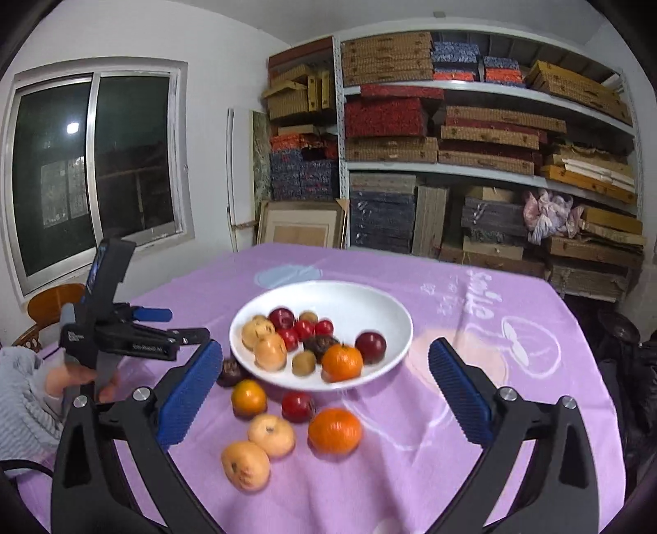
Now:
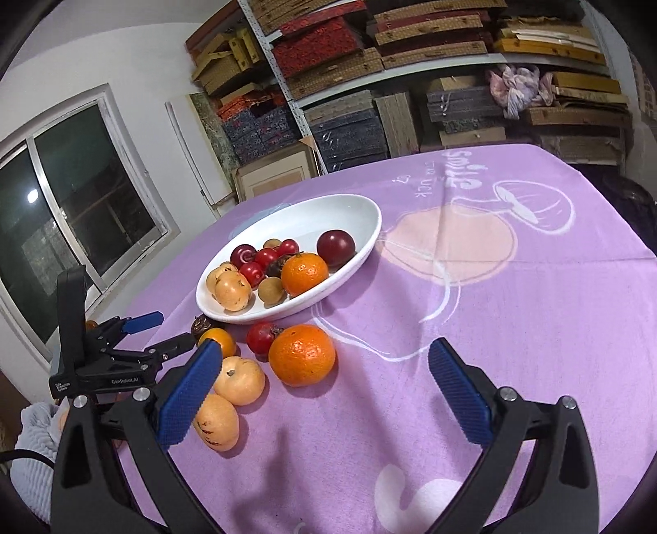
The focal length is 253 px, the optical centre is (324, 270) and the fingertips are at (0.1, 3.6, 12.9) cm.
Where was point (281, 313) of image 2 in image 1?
[318, 390]
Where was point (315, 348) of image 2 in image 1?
[353, 431]
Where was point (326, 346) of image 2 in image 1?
[357, 429]
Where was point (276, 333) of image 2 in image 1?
[313, 406]
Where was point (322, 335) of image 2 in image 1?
[359, 422]
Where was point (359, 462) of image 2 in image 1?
[364, 514]
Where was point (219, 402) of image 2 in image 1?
[258, 451]
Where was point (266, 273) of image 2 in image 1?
[302, 344]
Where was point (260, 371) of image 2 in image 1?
[293, 434]
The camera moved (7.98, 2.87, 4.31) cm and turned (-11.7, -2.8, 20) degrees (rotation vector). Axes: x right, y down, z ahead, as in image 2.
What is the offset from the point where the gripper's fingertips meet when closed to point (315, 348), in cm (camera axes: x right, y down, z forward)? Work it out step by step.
In image 1: (353, 431)
Lens distortion: too large to triangulate
Estimated depth: about 16.3 cm
Right of the camera: about -0.6 cm
Down from the camera: about 5.2 cm
Offset = (right, down, depth) - fingertips = (-0.6, 5.2, 16.3) - (0.1, 3.6, 12.9) = (-0.7, 1.6, 3.4) cm
Is that point where the fingertips would close? no
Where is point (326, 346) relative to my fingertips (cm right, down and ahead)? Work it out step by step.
In image 1: (357, 429)
Lens distortion: too large to triangulate
Estimated depth: about 16.7 cm
Right of the camera: about 0.1 cm
Down from the camera: about 5.2 cm
Offset = (right, down, depth) - fingertips = (0.1, 5.2, 16.7) - (0.1, 3.6, 12.9) = (0.0, 1.6, 3.8) cm
Is that point where the fingertips would close? no
